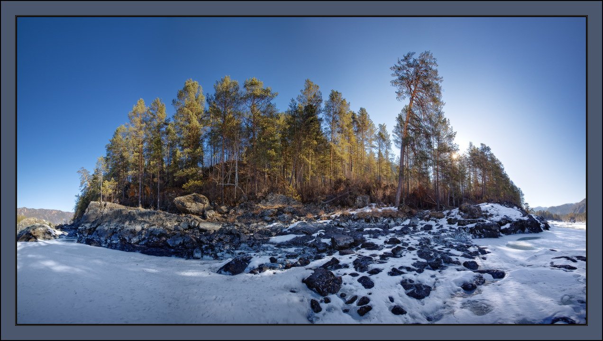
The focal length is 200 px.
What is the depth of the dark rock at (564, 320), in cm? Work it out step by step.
Edges: (550, 322), (576, 322)
Actual size ≈ 33.0 cm
Size in pixels = 576 - 550 = 26 px
Distance = focal length * actual size / size in pixels = 200 * 33.0 / 26 = 253.8 cm
